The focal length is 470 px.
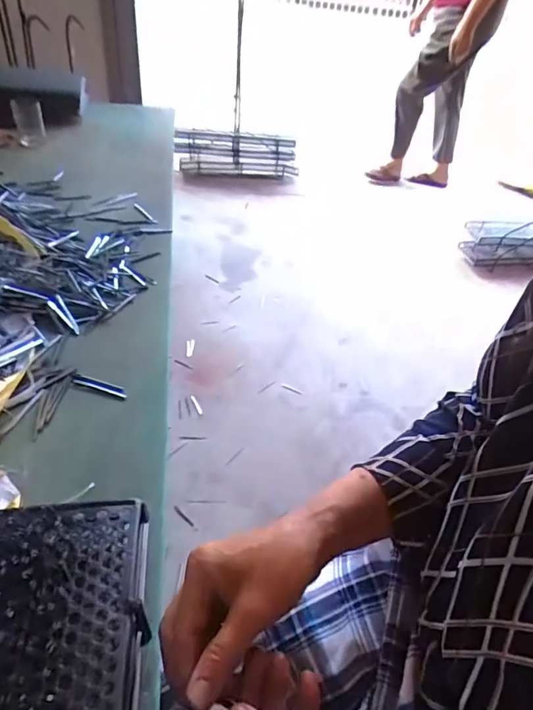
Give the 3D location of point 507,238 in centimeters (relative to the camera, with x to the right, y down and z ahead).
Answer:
(107.3, -52.0, 209.5)

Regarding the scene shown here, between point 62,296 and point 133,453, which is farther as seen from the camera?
point 62,296

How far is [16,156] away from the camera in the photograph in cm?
117.7

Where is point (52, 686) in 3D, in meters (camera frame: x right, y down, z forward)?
(-0.129, 0.200, 0.284)

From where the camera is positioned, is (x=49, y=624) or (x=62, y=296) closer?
(x=49, y=624)

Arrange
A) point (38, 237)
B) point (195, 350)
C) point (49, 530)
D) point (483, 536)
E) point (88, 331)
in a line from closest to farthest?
point (483, 536) → point (49, 530) → point (88, 331) → point (38, 237) → point (195, 350)

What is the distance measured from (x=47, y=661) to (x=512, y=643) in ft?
0.909

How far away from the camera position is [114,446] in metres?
0.510

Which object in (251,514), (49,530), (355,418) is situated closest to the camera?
(49,530)

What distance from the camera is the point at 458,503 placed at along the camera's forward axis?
1.135 feet

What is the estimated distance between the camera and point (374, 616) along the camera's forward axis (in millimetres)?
398

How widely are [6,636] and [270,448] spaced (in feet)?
3.212

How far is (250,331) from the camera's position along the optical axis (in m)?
1.667

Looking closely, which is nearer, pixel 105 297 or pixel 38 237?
pixel 105 297

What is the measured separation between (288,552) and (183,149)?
269.9 cm

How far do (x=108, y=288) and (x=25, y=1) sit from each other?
1.419 meters

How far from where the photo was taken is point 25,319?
2.037ft

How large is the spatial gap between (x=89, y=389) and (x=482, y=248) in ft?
6.584

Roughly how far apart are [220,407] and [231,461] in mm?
218

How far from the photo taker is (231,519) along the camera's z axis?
1.113 metres

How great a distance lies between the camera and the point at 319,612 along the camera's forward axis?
41.4 centimetres

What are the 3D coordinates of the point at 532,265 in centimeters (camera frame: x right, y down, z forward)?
(117.3, -39.6, 207.4)

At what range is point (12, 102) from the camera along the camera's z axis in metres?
1.098
